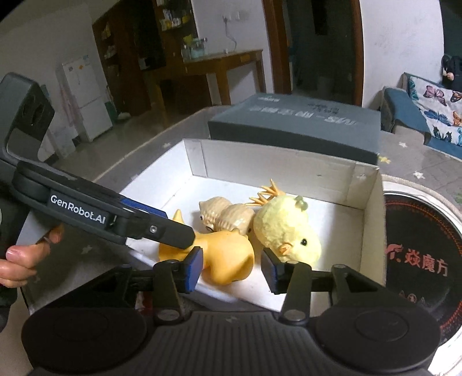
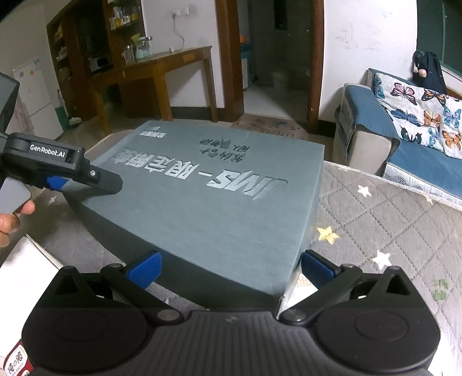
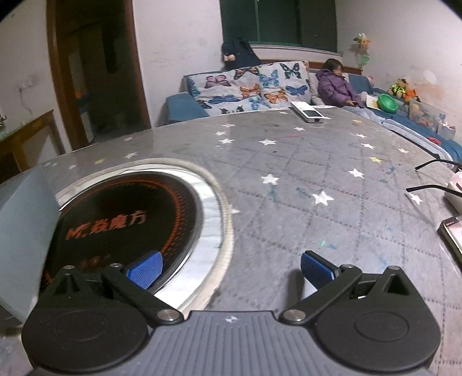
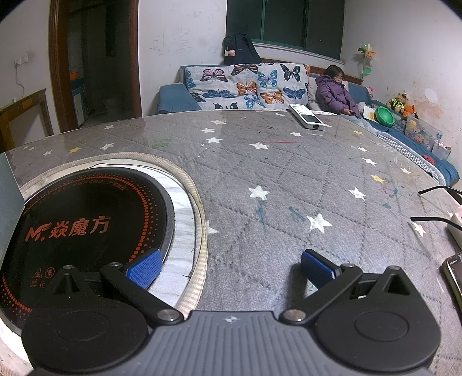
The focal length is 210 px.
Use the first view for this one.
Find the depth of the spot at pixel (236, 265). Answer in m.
0.160 m
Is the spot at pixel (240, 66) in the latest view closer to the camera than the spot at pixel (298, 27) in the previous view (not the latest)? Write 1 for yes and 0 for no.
1
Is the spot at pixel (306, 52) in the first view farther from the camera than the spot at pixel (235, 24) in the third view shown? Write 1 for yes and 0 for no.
1
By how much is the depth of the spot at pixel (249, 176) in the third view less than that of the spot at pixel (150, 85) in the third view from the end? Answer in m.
1.733 m
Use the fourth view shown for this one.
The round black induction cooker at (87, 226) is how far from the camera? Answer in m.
0.166 m
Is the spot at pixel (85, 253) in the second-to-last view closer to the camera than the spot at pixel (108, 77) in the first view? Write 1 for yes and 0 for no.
1
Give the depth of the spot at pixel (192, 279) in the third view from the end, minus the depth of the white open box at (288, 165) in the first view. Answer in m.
-0.109 m
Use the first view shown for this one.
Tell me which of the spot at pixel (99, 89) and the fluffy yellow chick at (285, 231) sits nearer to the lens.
the fluffy yellow chick at (285, 231)
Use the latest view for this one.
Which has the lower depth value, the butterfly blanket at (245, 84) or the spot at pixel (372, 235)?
the spot at pixel (372, 235)
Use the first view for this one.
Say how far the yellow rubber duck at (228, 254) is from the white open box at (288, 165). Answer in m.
0.138 m
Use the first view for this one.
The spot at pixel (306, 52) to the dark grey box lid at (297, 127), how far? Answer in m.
3.400 m
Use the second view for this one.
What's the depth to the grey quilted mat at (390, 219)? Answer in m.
0.221 m
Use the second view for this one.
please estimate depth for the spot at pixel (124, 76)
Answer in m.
1.107 m
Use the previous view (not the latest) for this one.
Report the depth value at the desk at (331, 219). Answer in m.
0.187 m
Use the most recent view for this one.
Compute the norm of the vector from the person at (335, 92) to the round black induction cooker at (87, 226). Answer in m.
2.041 m
